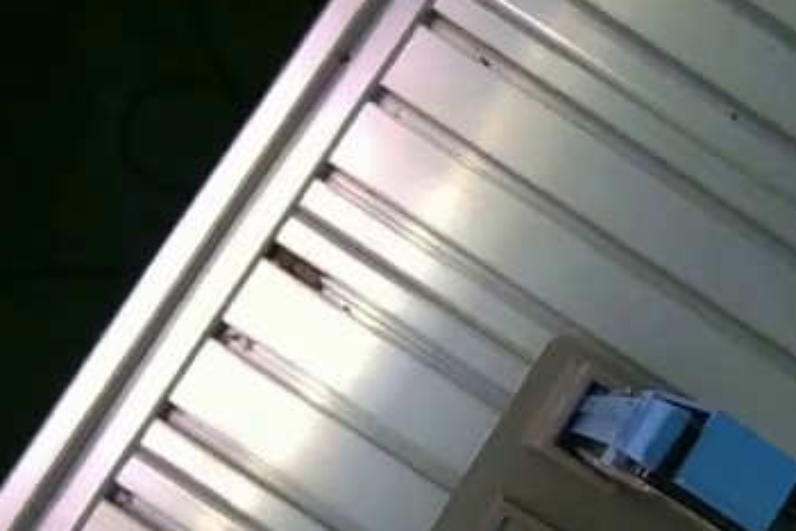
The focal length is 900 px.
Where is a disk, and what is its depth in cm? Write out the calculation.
Location: (735, 470)
Edge pixels: (693, 445), (784, 505)
Span in pixels = √((784 − 693)² + (505 − 445)²) = 109 px
Actual span ≈ 2.7 cm
Distance = focal length × actual span / span in pixels = 900 × 2.7 / 109 = 22.3 cm
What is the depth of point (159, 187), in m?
1.197
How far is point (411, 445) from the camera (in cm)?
37.7
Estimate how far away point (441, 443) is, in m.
0.377
